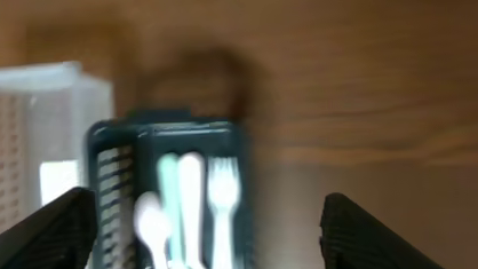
Tell me how far into the scene the black container seen at (109, 179) sits, measured from the camera. [inches] Digits only.
13.0
Should the jaws be shifted right to match up with the black container seen at (109, 179)?
no
